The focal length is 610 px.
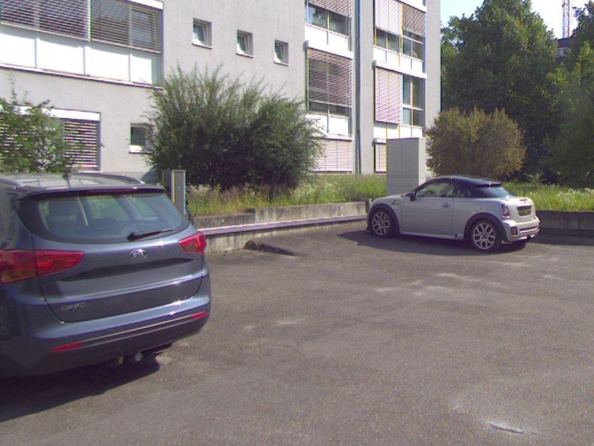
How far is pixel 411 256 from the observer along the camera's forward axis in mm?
10503

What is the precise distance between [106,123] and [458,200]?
9.25 m

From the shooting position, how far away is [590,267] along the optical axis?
899cm

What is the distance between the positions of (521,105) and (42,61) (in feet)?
92.1

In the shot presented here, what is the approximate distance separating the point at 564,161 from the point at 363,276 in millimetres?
14917

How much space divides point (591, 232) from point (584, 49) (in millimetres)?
12163

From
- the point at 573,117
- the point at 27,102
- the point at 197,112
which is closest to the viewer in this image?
the point at 197,112

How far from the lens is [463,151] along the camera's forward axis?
2245 centimetres

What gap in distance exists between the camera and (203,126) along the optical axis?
12870 millimetres

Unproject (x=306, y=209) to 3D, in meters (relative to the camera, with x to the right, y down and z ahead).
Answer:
(0.24, -0.29, 13.55)

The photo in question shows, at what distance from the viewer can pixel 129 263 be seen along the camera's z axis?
178 inches

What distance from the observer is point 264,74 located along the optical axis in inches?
792

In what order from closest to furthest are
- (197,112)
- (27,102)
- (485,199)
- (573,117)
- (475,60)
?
(485,199)
(197,112)
(27,102)
(573,117)
(475,60)

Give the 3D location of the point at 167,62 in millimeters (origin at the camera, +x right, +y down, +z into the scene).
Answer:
(-3515, -4243, 17325)

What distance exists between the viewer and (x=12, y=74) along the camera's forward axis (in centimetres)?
1436

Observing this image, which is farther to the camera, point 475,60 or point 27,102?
point 475,60

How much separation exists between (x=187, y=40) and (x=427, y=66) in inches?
556

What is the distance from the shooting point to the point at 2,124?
12.6m

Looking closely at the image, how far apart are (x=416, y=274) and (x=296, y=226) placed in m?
4.86

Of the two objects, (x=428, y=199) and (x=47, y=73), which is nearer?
(x=428, y=199)

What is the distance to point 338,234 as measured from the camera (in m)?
12.8

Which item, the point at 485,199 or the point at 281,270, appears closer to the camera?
the point at 281,270

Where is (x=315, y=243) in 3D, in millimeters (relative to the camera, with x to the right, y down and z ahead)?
(380, 371, 11788)
